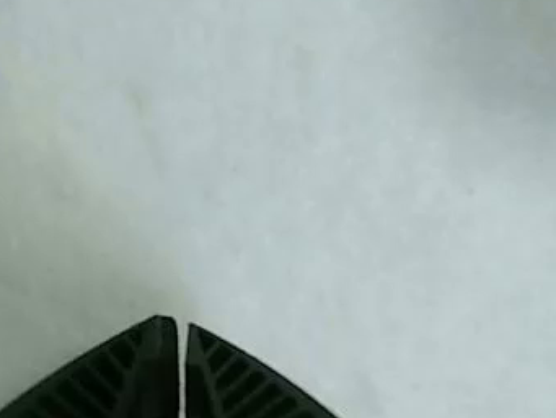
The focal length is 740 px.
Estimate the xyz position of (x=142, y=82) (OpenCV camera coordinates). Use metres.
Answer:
(-0.025, -0.024, 0.138)

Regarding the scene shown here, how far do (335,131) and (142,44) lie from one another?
0.040m

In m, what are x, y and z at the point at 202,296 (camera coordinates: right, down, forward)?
(-0.014, 0.016, 0.135)

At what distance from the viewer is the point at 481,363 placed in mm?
139

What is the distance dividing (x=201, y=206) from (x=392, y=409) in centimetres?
5.0

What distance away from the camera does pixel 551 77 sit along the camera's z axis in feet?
0.481

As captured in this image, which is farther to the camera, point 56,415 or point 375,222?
point 375,222

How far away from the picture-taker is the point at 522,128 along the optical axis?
145 millimetres

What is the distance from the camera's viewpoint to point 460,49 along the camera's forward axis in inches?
5.73

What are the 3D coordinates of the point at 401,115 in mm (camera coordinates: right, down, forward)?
(23, -18, 143)

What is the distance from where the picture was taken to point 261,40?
0.142m

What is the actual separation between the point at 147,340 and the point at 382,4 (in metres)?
0.077

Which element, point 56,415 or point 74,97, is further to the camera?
point 74,97

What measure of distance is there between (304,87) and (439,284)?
0.145ft

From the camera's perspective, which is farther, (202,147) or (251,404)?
(202,147)

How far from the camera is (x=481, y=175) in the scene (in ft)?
0.469

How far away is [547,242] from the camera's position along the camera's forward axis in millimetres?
143

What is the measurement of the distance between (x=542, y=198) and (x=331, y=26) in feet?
0.165

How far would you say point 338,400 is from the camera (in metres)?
0.135

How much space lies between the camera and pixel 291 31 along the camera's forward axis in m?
0.142
